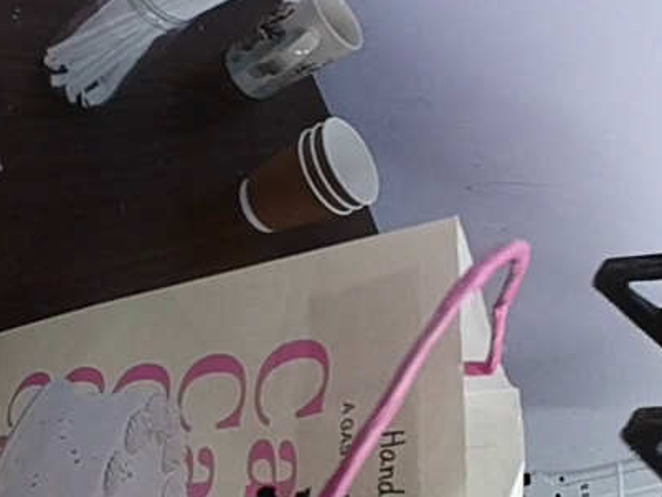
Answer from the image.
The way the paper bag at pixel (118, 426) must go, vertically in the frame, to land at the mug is up.
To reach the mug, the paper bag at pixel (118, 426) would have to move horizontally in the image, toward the right.
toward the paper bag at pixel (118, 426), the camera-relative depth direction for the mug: closer
